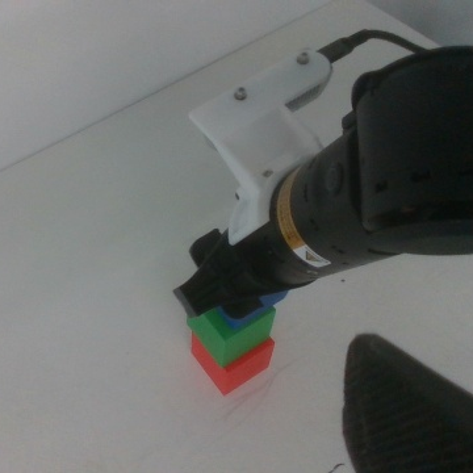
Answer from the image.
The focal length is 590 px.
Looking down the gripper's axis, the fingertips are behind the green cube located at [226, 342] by 282 millimeters.
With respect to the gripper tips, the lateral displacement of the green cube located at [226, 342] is 53 millimeters right.
